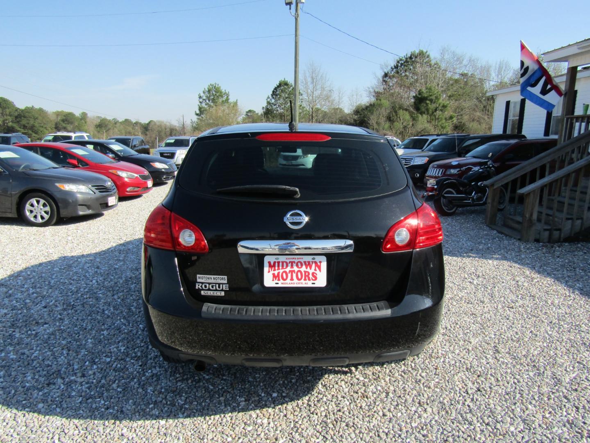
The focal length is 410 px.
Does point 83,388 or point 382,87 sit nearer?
point 83,388

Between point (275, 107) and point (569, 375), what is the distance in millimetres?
51033

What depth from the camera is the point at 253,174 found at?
7.96 feet

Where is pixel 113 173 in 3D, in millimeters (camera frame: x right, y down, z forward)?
(-4703, -1249, 10562)

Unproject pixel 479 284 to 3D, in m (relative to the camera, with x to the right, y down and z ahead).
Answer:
(2.16, 0.74, 4.78)

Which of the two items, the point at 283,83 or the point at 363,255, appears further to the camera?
the point at 283,83

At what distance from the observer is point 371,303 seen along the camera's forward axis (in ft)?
7.54

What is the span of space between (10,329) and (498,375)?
3.97 metres

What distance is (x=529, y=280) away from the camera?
4961 millimetres

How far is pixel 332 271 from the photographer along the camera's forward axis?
227 centimetres

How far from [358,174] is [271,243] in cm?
69

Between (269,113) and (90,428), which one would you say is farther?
(269,113)

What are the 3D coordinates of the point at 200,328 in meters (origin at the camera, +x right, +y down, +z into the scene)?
(-0.51, 0.58, 2.22)

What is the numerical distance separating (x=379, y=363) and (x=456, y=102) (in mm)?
39399

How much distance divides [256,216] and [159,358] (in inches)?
62.0

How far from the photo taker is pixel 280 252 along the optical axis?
87.8 inches

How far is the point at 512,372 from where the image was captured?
2949 millimetres

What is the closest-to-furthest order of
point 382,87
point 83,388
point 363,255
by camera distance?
1. point 363,255
2. point 83,388
3. point 382,87

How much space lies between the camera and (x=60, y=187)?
300 inches

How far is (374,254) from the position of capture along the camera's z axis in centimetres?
228

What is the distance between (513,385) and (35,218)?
313 inches

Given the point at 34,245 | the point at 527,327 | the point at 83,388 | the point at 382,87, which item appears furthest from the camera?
the point at 382,87

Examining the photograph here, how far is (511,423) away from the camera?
95.7 inches
